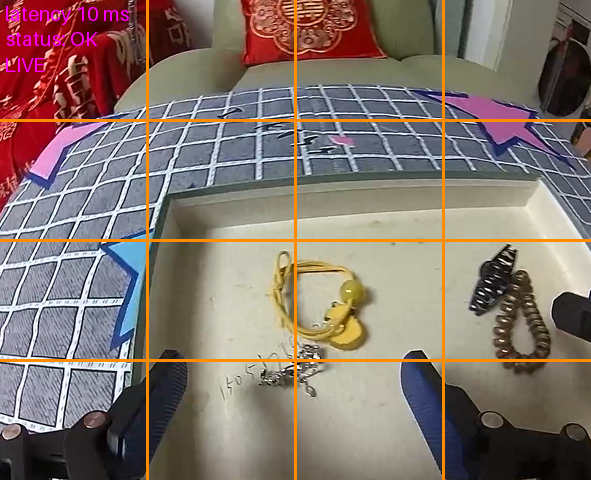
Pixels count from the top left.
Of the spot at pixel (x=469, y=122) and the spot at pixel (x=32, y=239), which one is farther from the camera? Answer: The spot at pixel (x=469, y=122).
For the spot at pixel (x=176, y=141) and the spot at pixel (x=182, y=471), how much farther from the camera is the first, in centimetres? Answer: 18.8 centimeters.
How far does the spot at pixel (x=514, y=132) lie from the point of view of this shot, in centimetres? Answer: 33.4 centimeters.
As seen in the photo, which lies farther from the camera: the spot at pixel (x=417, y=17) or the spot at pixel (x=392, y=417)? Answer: The spot at pixel (x=417, y=17).
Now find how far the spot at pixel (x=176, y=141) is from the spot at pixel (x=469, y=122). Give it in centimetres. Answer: 33.4 centimeters.
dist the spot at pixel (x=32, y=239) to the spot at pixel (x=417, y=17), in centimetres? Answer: 121.4 centimeters.
